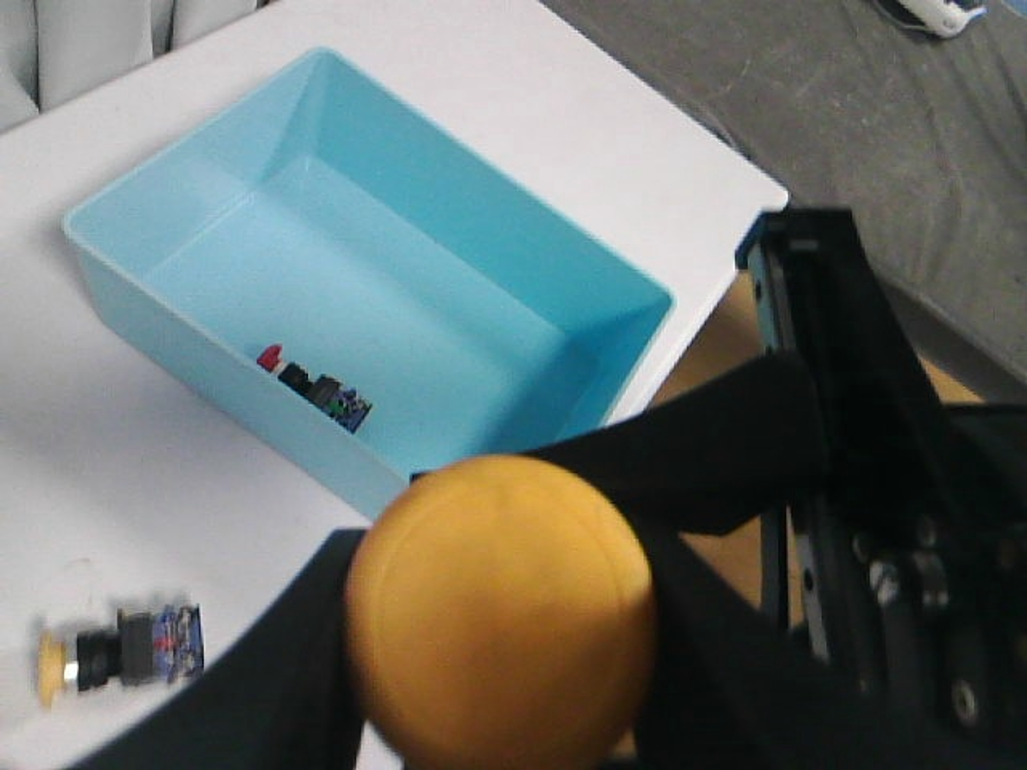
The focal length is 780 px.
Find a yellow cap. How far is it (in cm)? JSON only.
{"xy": [501, 608], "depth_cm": 9.0}
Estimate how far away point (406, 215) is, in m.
0.640
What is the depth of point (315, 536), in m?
0.498
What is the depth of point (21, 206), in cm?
54.1
